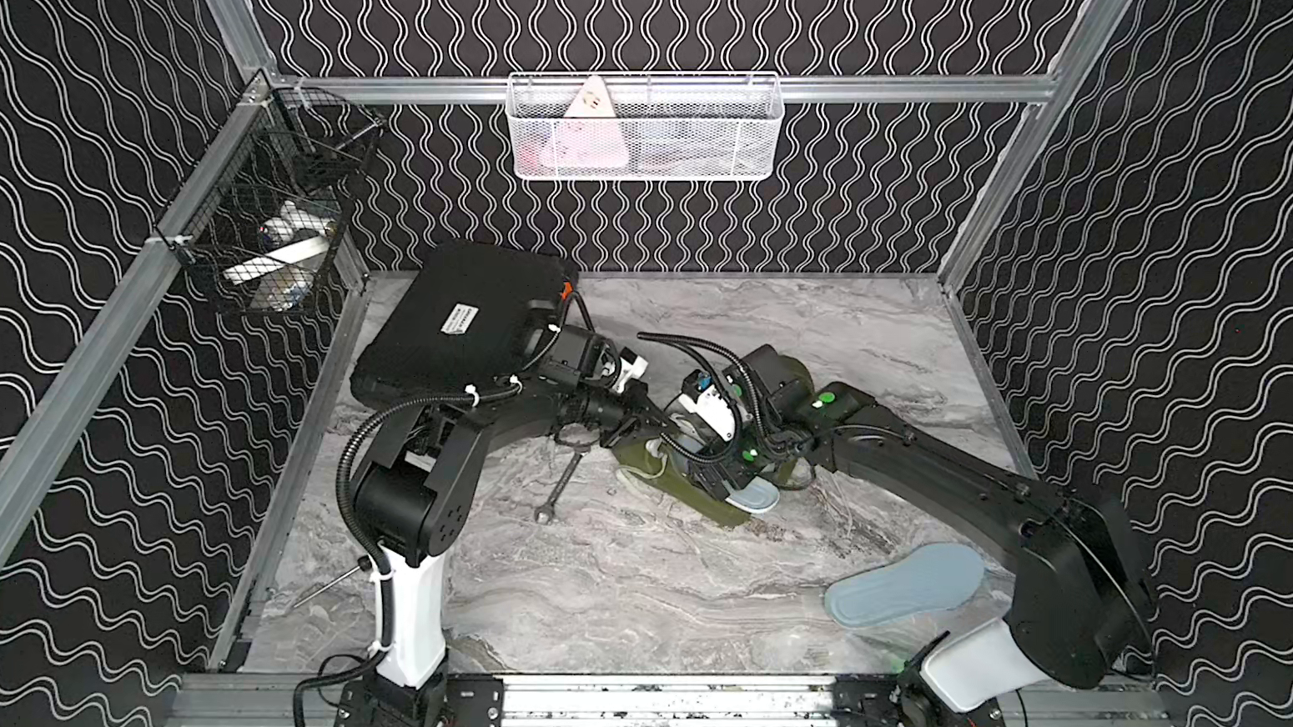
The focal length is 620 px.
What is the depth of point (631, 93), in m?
0.932
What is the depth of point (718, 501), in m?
0.769
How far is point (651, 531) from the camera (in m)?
0.909
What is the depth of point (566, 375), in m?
0.809
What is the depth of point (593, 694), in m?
0.782
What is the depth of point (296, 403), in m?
1.059
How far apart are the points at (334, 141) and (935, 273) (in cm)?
113.5
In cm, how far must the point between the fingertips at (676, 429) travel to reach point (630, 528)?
16.0
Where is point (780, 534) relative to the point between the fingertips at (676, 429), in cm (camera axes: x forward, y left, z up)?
-1.1, -15.1, -15.2
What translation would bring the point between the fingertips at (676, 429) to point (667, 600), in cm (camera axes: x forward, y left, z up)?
-6.7, 1.7, -22.4
